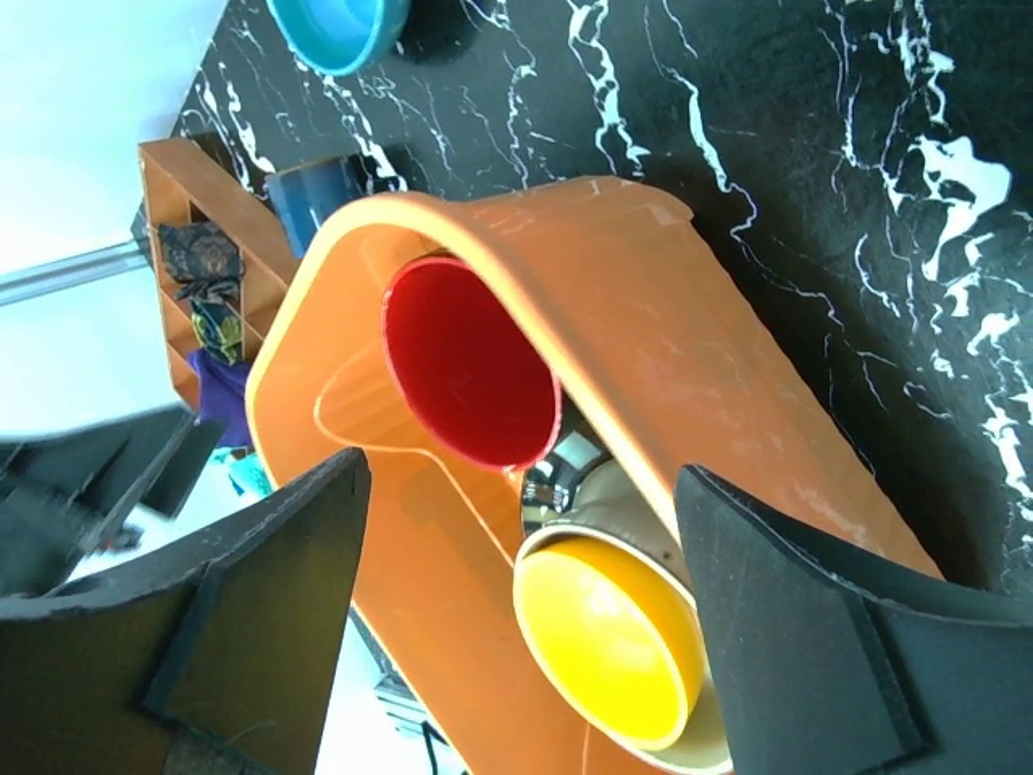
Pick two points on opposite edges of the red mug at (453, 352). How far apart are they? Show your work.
Real span ≈ 10.3 cm
Edges: (396, 276), (535, 462)
Span in pixels = √((535 - 396)² + (462 - 276)²) = 232 px
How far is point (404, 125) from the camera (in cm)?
43.2
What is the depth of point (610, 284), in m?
0.232
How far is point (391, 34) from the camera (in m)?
0.365
